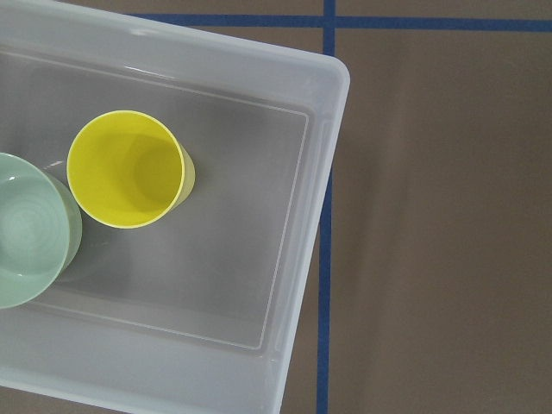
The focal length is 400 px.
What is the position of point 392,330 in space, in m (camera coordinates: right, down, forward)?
(0.100, 0.105, 0.347)

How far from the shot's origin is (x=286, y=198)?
343mm

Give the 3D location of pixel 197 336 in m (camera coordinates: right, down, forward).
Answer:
(-0.068, 0.111, 0.349)

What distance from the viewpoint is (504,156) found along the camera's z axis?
34.0 centimetres

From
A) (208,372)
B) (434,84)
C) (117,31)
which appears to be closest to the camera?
(117,31)

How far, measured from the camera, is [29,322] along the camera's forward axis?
0.343m

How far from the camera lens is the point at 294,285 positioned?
266 mm

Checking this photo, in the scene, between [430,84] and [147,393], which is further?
[430,84]

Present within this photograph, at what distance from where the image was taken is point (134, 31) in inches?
9.90

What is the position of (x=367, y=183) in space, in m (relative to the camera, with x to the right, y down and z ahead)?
(0.078, -0.022, 0.343)

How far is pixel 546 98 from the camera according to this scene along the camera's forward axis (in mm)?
338

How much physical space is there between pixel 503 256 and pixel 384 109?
16.2 cm

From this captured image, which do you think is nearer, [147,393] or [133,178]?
[147,393]

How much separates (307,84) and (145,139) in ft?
0.443

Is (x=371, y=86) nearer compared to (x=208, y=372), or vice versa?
(x=208, y=372)

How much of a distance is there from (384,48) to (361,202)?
0.430 feet

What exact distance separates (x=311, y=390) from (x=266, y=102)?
0.252 meters

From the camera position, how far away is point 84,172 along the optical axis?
276mm

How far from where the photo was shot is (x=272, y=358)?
33.3 cm

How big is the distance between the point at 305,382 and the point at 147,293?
15.8cm

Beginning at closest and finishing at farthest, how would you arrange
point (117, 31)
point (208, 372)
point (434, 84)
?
point (117, 31), point (208, 372), point (434, 84)

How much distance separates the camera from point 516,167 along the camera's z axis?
340 mm

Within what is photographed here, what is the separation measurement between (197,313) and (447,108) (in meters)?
0.276
